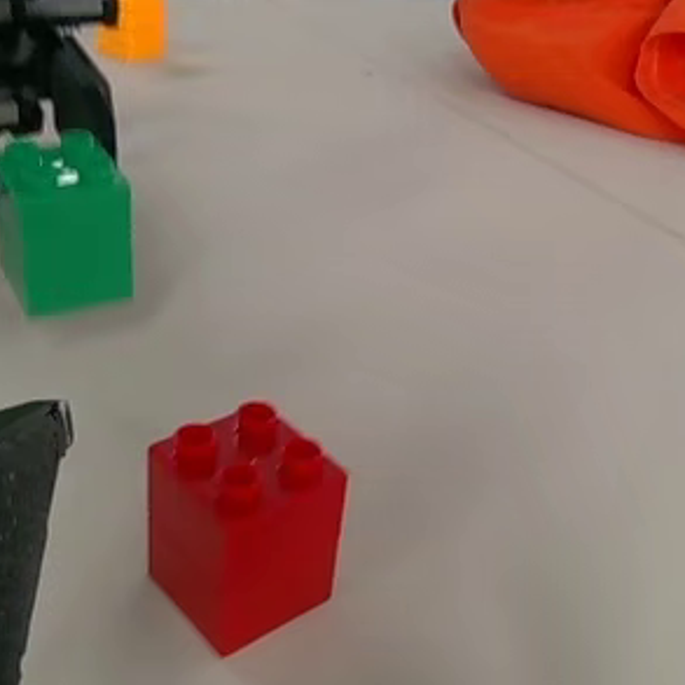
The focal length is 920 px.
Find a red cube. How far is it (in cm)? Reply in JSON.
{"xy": [246, 524], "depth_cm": 18.1}
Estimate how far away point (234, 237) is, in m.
0.37
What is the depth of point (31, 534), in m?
0.09
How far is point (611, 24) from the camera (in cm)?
56.4
